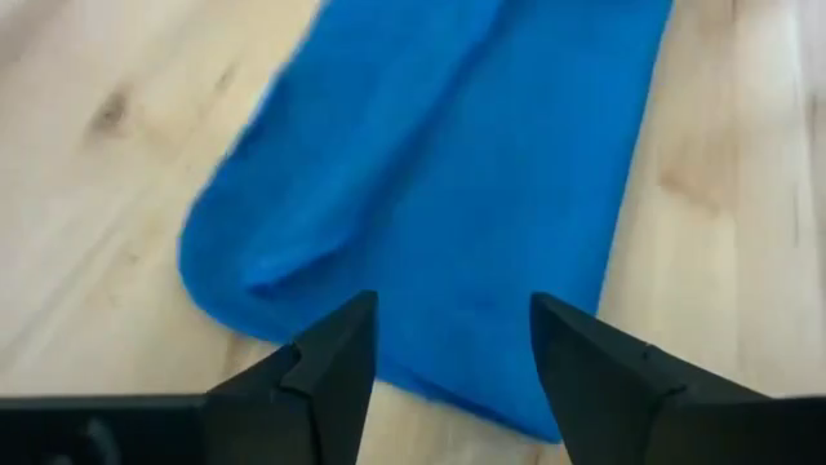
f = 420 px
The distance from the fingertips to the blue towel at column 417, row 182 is 2.5 in.
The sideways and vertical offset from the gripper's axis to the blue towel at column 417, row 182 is 0.4 in to the left and 0.8 in up.
